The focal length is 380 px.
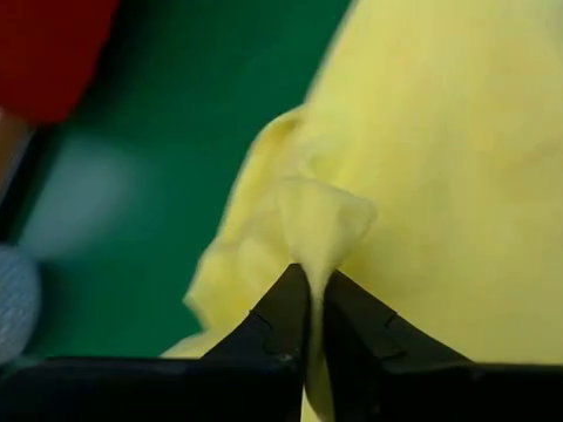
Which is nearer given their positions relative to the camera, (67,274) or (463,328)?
(463,328)

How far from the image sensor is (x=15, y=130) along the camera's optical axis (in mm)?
370

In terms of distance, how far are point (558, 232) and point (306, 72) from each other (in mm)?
136

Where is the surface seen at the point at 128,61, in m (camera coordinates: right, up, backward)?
(-0.123, 0.120, -0.298)

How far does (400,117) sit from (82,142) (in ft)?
0.861

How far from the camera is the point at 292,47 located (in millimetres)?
213

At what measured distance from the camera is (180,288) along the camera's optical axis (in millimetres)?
217

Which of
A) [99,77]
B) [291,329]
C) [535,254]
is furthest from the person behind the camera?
[99,77]

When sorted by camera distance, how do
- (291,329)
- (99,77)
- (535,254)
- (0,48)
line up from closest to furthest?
(291,329), (535,254), (0,48), (99,77)

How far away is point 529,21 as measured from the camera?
5.77 inches

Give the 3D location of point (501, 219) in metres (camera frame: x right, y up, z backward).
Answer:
(0.077, -0.003, -0.137)

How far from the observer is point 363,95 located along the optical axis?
6.67 inches

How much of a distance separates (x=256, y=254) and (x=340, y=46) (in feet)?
0.346

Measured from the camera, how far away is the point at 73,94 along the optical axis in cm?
27.1

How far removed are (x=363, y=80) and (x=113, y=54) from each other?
24.0cm

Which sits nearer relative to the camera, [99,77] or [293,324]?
[293,324]

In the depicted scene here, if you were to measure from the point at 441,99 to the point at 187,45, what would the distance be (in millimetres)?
184

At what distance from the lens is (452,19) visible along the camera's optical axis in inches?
6.30

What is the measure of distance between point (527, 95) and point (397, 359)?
0.129 meters

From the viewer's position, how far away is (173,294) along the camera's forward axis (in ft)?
0.720

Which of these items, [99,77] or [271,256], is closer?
[271,256]

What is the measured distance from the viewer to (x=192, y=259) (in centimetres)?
21.7

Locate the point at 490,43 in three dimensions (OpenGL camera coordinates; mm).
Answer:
(82, 65, -151)
